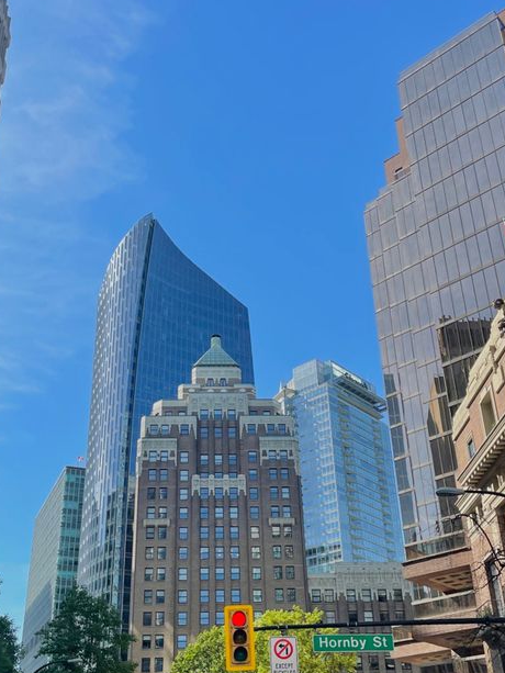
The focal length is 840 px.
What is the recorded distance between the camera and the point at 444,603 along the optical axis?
169ft

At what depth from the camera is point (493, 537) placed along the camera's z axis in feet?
135

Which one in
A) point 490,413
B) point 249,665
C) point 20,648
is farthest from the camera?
point 20,648

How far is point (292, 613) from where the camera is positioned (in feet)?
202

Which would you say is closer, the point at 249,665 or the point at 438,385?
the point at 249,665

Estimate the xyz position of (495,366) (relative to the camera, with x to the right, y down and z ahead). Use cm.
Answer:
(1203, 150, 4177)

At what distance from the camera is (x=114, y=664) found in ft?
171

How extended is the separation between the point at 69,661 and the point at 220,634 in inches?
845

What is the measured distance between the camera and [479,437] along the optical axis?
44.1 meters

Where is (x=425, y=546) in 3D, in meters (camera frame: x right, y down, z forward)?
(14.65, 17.79, 70.24)

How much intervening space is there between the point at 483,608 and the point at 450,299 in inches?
1662

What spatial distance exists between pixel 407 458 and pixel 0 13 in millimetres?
52730

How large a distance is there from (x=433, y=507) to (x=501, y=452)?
3629cm

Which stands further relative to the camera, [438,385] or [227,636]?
[438,385]

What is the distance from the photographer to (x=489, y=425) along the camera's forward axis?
43.5 m

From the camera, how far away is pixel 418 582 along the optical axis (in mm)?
50223

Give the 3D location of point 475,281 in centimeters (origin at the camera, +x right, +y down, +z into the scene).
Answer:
(2056, -497, 7828)

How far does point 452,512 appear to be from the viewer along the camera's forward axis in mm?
63685

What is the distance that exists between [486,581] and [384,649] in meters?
22.8

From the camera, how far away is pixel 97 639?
5269cm

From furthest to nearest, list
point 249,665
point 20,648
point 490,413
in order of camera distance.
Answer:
1. point 20,648
2. point 490,413
3. point 249,665

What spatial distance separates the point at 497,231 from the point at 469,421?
3700 centimetres
